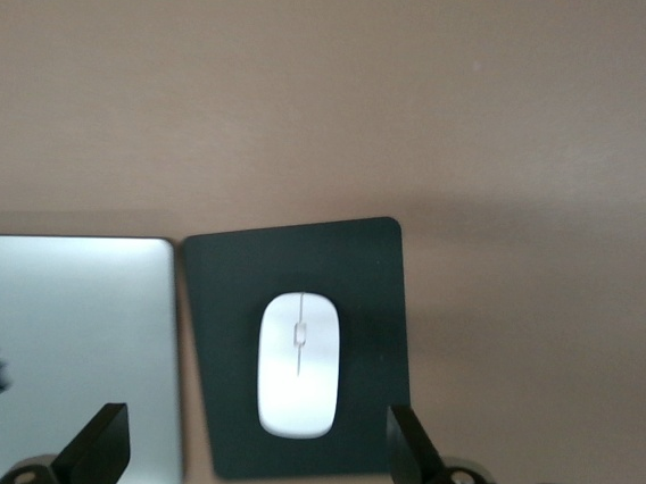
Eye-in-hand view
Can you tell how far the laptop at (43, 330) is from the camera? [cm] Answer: Roughly 33.4cm.
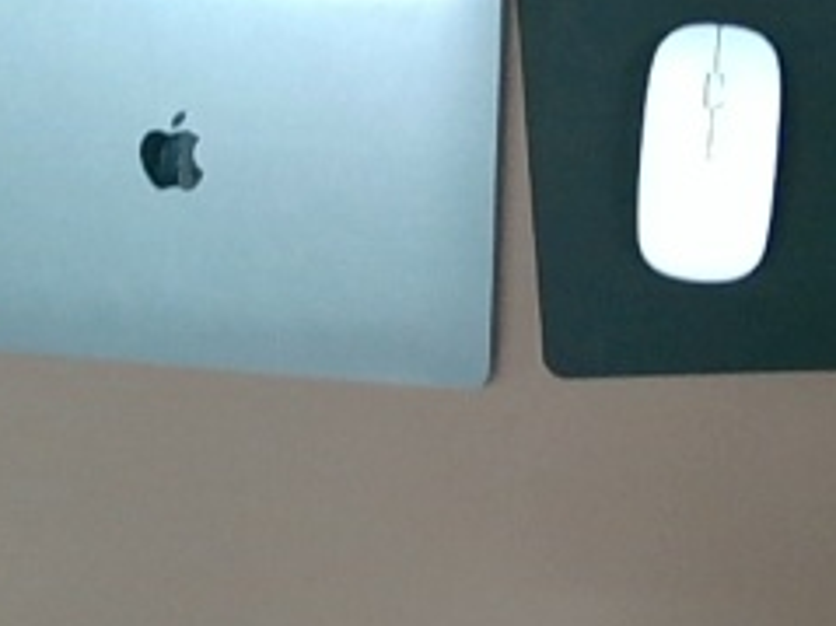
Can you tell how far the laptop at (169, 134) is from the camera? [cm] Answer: Roughly 62.4cm.
